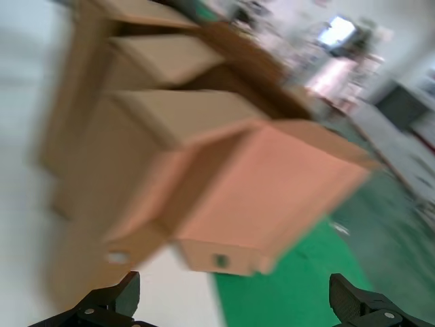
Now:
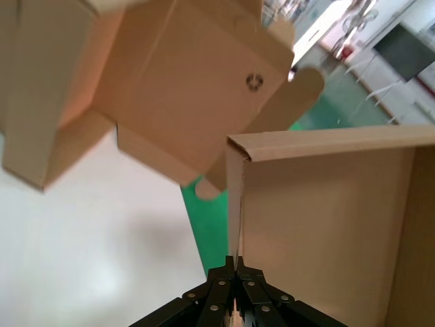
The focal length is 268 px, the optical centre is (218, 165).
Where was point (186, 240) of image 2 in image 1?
[205, 289]
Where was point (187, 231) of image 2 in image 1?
[206, 280]
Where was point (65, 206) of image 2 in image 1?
hidden
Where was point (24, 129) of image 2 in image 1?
[77, 173]
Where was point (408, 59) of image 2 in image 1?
[409, 118]
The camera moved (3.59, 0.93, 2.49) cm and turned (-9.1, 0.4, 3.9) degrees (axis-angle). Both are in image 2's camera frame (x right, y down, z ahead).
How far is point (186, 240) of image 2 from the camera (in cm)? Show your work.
In image 1: (205, 289)
Lens distortion: small
With the camera's turn undone = (205, 289) rotated by (9.1, -0.4, -3.9) degrees = (211, 241)
Disparity in x = 211 - 186 = 25 px
Pixels from centre = 211 - 218 = -7 px
Depth = (focal length * move right - pixels from centre * move ahead) / disparity = (268 * 3.59 - (-7) * 2.49) / 25 = (962.12 - (-17.43)) / 25 = 979.55 / 25 = 39.2 cm
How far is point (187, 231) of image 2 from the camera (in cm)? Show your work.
In image 1: (206, 280)
Lens distortion: small
With the camera's turn undone = (206, 280) rotated by (9.1, -0.4, -3.9) degrees = (211, 233)
Disparity in x = 211 - 187 = 24 px
Pixels from centre = 211 - 218 = -7 px
Depth = (focal length * move right - pixels from centre * move ahead) / disparity = (268 * 3.59 - (-7) * 2.49) / 24 = (962.12 - (-17.43)) / 24 = 979.55 / 24 = 40.8 cm
